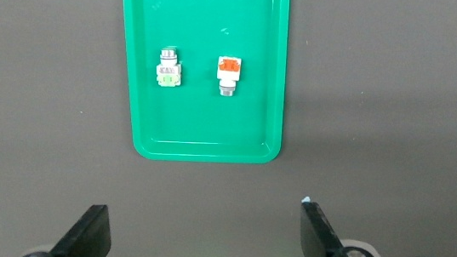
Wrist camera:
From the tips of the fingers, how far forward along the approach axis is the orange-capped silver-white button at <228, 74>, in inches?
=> The orange-capped silver-white button at <228, 74> is 16.0 inches ahead.
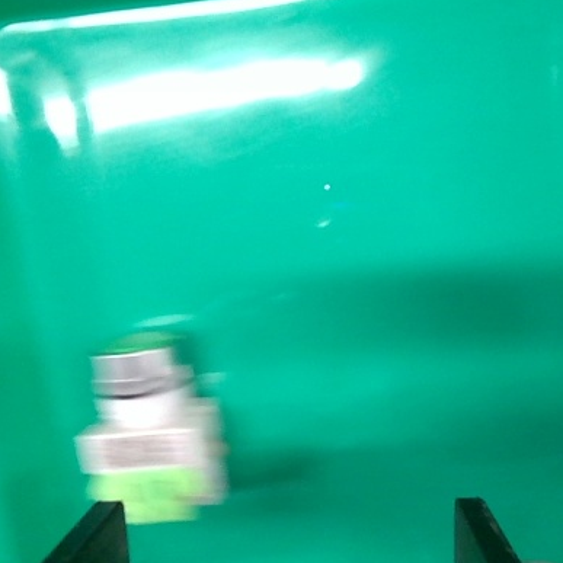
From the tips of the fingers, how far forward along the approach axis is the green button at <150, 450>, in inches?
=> The green button at <150, 450> is 1.2 inches ahead.
